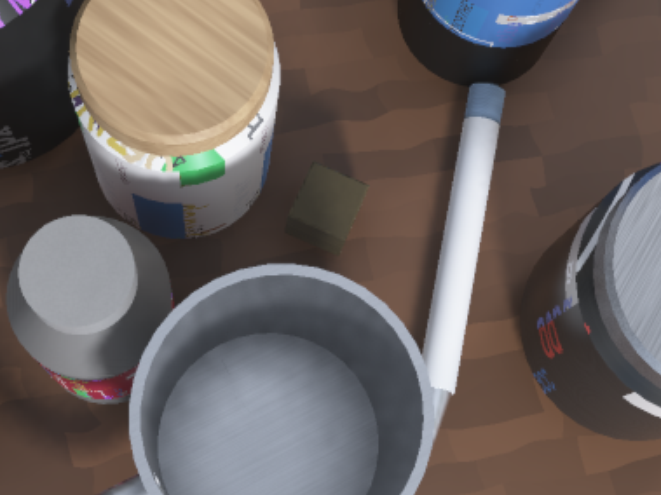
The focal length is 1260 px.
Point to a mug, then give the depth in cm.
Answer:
[269,426], 43.1 cm

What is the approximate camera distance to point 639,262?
1.169ft

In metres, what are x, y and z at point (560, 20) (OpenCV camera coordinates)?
(0.079, -0.078, 0.425)

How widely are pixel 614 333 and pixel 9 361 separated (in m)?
0.20

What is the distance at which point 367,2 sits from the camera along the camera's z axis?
474 mm

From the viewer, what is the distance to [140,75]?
34.6 centimetres

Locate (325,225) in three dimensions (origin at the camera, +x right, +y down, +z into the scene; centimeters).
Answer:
(-0.2, -0.7, 42.7)

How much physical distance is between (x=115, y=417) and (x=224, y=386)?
0.124ft

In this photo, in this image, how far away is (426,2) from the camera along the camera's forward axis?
1.412ft

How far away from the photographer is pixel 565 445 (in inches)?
17.42

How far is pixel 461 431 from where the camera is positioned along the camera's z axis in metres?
0.44

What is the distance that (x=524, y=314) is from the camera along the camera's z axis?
1.441 feet

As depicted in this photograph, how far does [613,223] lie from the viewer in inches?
14.16
